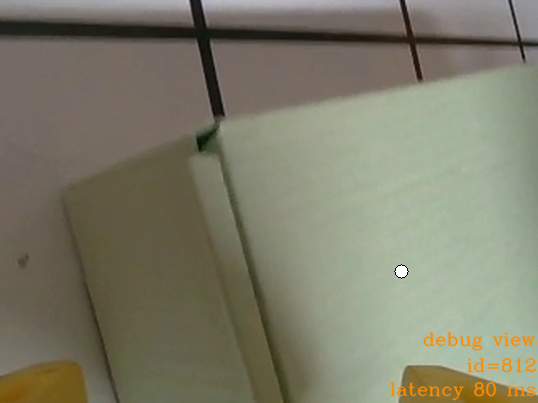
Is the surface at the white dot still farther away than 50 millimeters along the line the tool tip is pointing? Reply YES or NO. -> NO
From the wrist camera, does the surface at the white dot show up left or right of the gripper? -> right
